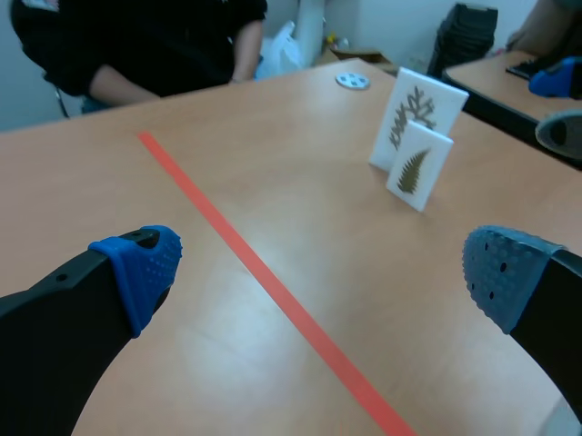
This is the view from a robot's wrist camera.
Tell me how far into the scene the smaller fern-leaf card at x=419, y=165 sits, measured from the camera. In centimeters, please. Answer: 46.6
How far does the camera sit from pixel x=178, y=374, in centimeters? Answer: 30.4
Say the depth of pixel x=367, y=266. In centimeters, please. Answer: 41.2
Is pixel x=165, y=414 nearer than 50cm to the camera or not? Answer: Yes.
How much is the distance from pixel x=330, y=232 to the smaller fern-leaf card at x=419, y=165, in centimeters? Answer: 15.0
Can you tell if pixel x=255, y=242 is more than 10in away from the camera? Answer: Yes.
